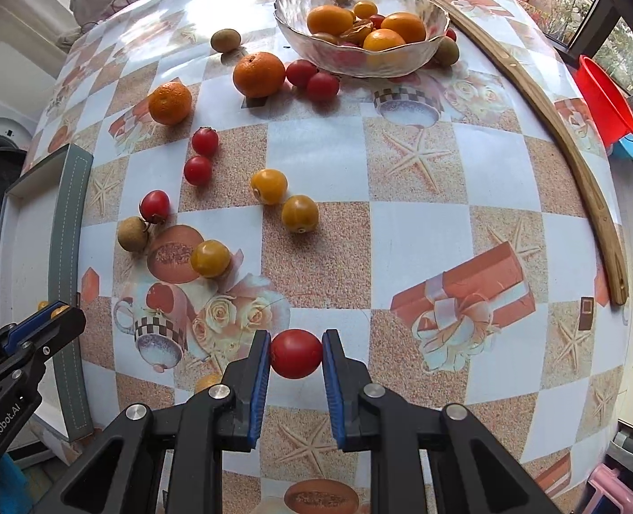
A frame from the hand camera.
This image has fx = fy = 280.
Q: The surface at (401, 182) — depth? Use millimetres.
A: 166 mm
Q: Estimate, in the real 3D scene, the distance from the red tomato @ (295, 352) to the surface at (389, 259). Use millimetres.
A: 85 mm
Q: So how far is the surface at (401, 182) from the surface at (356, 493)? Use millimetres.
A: 214 mm
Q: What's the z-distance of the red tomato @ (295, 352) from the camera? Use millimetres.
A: 103 mm
